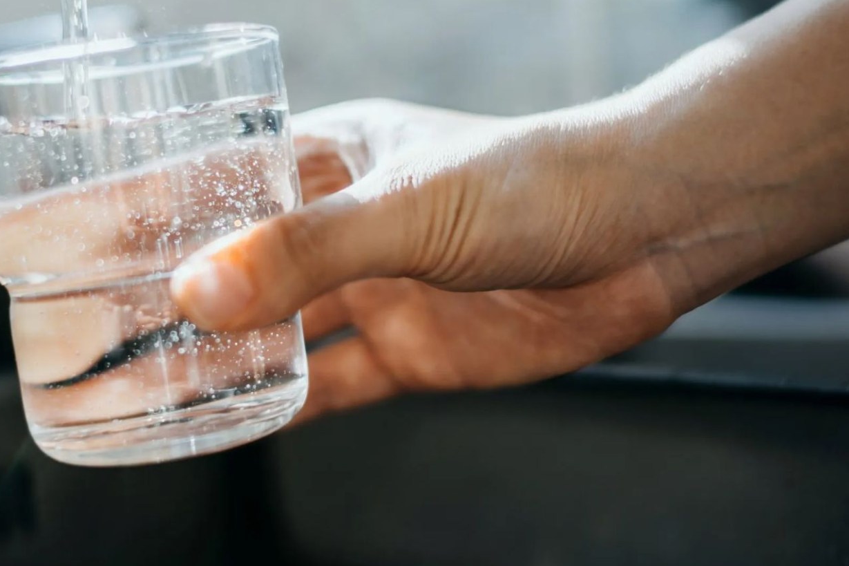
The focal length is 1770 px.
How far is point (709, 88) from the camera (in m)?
0.481
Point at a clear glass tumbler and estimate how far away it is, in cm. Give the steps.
Position in the image: (132, 232)
Opposite edges: (112, 41), (153, 459)
Apparent span = sqrt((153 - 112)^2 + (459 - 41)^2) = 420 px
Actual span ≈ 9.6 cm
Distance = focal length * actual span / apparent span = 1770 * 9.6 / 420 = 40.5 cm
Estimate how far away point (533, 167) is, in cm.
45.1
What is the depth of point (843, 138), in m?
0.479
